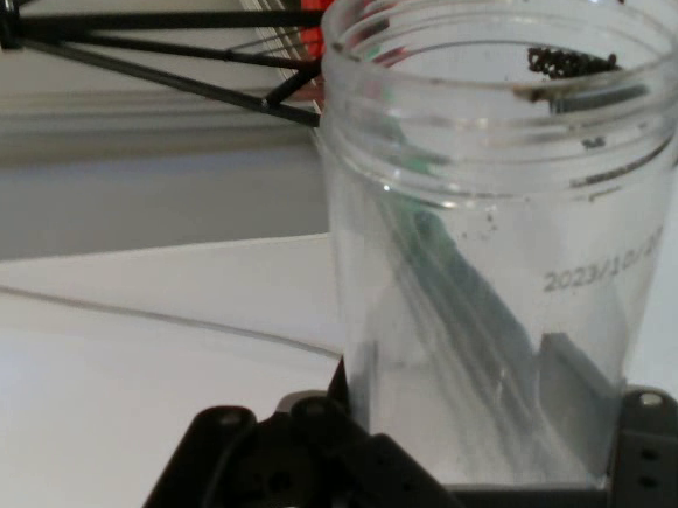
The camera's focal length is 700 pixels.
Is the gap between the camera and the surface at <252, 84> smaller than 2000 mm? Yes or no?
=> yes
Is the gap between the camera and the surface at <156, 273> smaller than 400 mm? Yes or no?
=> no
Is the gap between the camera and the surface at <319, 311> smaller than 550 mm? Yes or no?
=> no
Is the gap between the camera and the surface at <64, 1> smaller than 3600 mm? Yes or no?
=> yes
Is the gap between the camera and the surface at <1, 137> smaller than 800 mm? Yes or no?
=> no
Is the gap between the camera and the surface at <280, 258> smaller than 370 mm? Yes or no?
=> no
